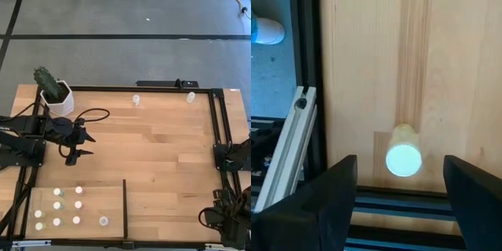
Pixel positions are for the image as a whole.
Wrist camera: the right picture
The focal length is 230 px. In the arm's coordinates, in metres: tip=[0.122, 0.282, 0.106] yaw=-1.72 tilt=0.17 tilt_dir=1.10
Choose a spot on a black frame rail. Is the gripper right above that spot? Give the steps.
Black frame rail: at (306, 56)
Going straight down, the gripper lands at: (413, 107)
Offset right in the picture ~ -0.104 m
Offset up in the picture ~ 0.047 m
Picture right, in the arm's axes = (cos(yaw), sin(yaw)) = (cos(-1.72), sin(-1.72)) = (-0.149, -0.989)
Picture up, in the arm's axes = (-sin(yaw), cos(yaw)) = (0.989, -0.149)
Move = offset right * picture right + offset up * picture up = -0.104 * (-0.149, -0.989) + 0.047 * (0.989, -0.149) = (0.062, 0.096) m
Target = tip + move = (0.122, 0.282) + (0.062, 0.096) = (0.184, 0.378) m
Length of the move = sqrt(0.062**2 + 0.096**2) = 0.114 m
Lined up (within 0.02 m)? 0.114 >= 0.02, so no
